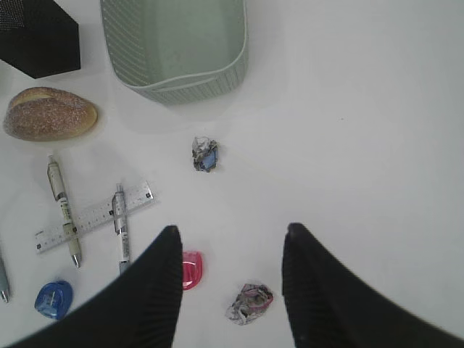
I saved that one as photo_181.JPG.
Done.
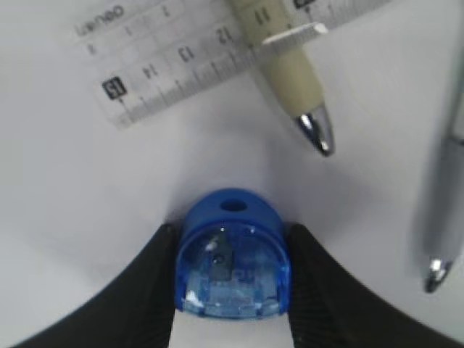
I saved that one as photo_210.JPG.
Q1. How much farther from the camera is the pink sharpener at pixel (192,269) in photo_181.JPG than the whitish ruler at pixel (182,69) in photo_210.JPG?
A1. 313 millimeters.

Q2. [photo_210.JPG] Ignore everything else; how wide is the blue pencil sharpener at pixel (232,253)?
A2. 31 millimeters.

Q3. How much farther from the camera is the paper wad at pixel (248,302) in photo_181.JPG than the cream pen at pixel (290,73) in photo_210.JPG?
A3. 288 millimeters.

